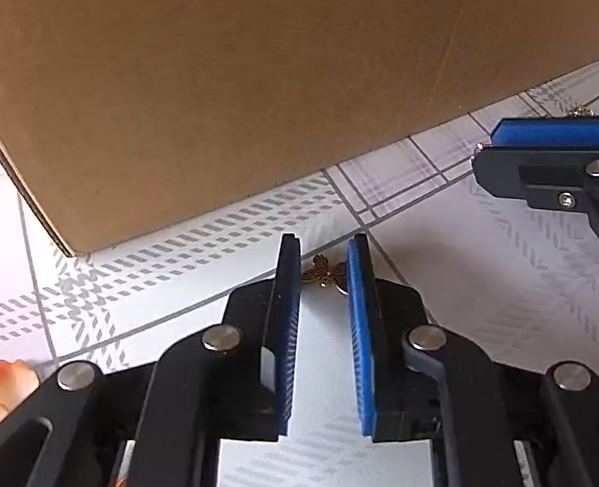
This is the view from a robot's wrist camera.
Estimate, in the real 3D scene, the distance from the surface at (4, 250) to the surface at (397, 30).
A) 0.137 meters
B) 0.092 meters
A)
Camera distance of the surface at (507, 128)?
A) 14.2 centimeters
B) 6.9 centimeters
A)
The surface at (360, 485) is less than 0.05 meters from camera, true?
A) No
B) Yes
A)
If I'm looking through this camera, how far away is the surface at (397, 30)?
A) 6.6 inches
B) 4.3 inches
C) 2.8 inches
B)
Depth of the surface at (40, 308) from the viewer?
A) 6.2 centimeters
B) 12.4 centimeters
B)
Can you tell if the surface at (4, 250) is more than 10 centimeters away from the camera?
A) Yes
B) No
A)
